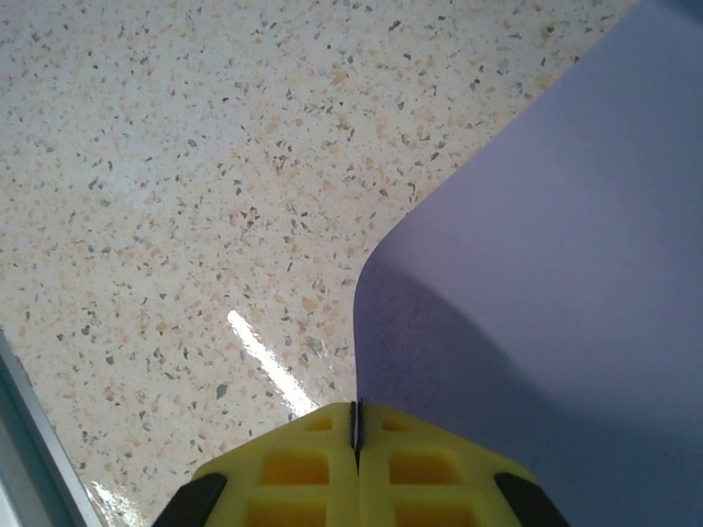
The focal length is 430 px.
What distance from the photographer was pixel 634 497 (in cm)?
9.3

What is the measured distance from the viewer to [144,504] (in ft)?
0.463

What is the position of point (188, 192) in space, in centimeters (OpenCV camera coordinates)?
(-6.0, -2.7, 15.6)

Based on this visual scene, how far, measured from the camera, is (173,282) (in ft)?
0.497

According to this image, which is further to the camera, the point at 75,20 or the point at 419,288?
the point at 75,20

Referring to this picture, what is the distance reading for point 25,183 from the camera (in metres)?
0.182

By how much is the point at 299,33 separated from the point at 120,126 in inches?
3.20

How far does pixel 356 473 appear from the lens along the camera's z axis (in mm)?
63

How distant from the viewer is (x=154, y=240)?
15.7cm

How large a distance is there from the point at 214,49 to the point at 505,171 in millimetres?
119

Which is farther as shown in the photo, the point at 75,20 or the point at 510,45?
the point at 75,20

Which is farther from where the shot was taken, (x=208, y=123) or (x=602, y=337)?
(x=208, y=123)

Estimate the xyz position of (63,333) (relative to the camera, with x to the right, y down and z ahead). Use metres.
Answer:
(-0.111, 0.025, 0.163)

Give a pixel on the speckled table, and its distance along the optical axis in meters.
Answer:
(165, 165), 0.161 meters

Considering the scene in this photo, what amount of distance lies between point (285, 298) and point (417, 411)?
0.182 ft

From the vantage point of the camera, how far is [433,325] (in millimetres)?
109

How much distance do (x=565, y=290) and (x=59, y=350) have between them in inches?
6.89

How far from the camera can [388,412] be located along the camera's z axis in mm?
85
